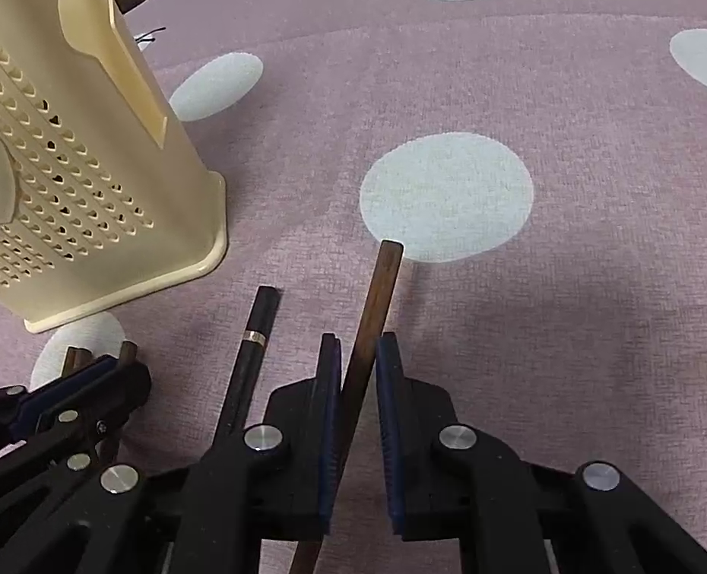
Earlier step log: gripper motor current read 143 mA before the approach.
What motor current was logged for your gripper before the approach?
143 mA
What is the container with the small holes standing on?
It is standing on the spotted cloth.
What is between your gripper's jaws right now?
A slim brown stick is between the jaws.
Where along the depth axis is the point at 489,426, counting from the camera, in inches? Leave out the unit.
5.3
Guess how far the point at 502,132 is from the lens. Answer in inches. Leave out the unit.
7.5
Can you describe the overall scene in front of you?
A cloth in a dusty pink-purple shade with pale oval spots covers the surface. A cream plastic container with rows of small holes stands at the upper left, and slim dark sticks are seen near black gripper jaws. Another black mechanism is partly visible at the lower left.
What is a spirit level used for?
It is used to check whether a surface is perfectly horizontal or vertical.
